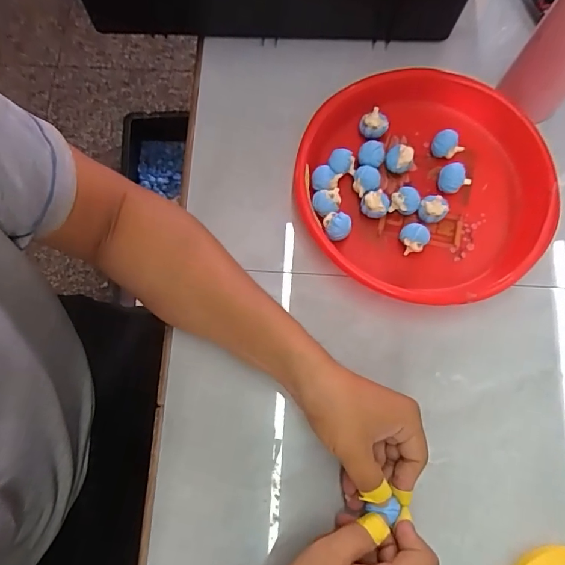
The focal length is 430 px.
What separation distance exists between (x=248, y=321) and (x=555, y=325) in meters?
0.310

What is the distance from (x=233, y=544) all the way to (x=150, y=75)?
141.1cm

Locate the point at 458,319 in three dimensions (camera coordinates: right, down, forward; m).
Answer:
(0.173, 0.038, 0.438)

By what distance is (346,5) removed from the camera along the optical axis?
481mm

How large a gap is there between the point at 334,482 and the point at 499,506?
0.149 m

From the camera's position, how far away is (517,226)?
456 millimetres

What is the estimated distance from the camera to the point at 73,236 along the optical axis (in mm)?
381

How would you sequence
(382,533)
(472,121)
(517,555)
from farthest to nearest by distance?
(472,121)
(517,555)
(382,533)

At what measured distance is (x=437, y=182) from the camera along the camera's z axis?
0.470 m

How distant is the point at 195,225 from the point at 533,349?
34.8 cm

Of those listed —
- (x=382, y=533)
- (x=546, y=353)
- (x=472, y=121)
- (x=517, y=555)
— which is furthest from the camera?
(x=472, y=121)

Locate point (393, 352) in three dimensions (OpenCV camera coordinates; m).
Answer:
(0.109, 0.071, 0.428)

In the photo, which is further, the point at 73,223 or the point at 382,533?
the point at 73,223

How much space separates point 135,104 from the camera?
1.362 m

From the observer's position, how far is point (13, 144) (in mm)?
302

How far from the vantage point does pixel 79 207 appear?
0.371 meters

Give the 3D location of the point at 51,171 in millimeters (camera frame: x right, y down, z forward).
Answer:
(-173, -81, 325)

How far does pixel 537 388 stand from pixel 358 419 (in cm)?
20.3

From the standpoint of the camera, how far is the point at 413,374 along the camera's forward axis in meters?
0.423

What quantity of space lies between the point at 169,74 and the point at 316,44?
1.007m

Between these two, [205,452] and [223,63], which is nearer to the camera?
[205,452]

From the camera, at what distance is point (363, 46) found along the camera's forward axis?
55.0cm

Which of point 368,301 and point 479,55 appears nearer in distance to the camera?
point 368,301
